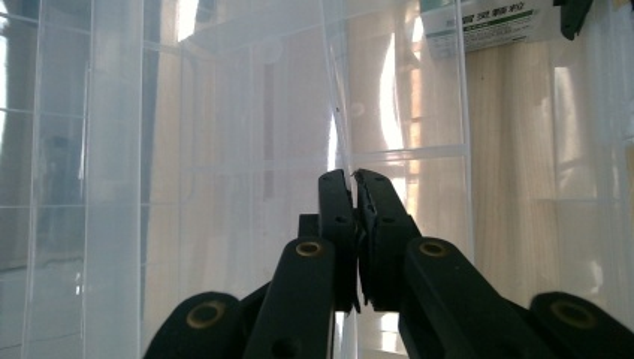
Operator: The spot at [404, 114] from the spot at [562, 66], distance, in centimeters?
Robot: 11.9 centimetres
Operator: Of the spot at [404, 114] and the spot at [398, 278], which lies nearer to the camera?
Robot: The spot at [398, 278]
Operator: Please report the distance between the lens and the spot at [562, 66]. Measure in centimeters.
Robot: 24.0 centimetres
Operator: Depth-wise, the spot at [589, 171] or the spot at [480, 63]: which comes first?
Robot: The spot at [589, 171]
Operator: Need depth of the spot at [586, 123] from the camera. Measure in centimeters.
Robot: 23.2 centimetres
Operator: Range to the spot at [527, 295], in centimeters?
Robot: 24.4 centimetres
Operator: Distance between the spot at [589, 171] and the spot at [527, 295] please
Measure in centimeters.
Robot: 10.1 centimetres
